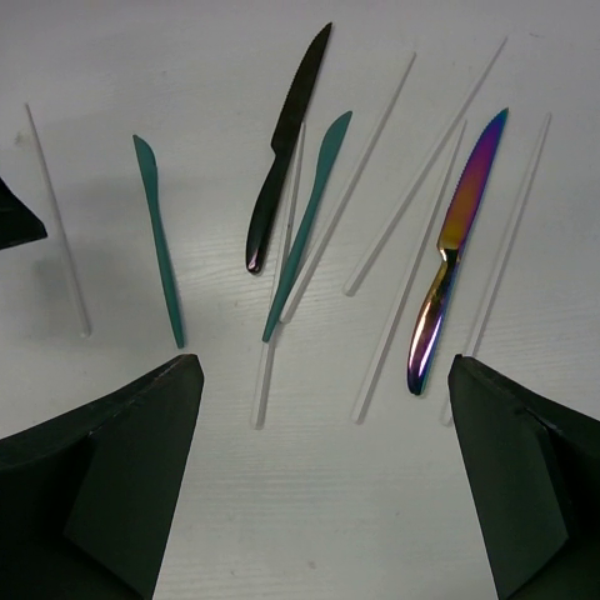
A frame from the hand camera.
If the iridescent knife seen at column 458, row 250 gets towed away from the middle of the image, which side goes first, right or left? Format: JSON
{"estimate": "right"}
Which direction, left or right in the image, do you nudge the iridescent knife seen at column 458, row 250 to move it nearer the black knife seen at column 289, row 150? Format: JSON
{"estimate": "left"}
If the photo were a map with north at the top, would the iridescent knife seen at column 458, row 250 be north of the black knife seen at column 289, row 150? Format: JSON
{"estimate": "no"}
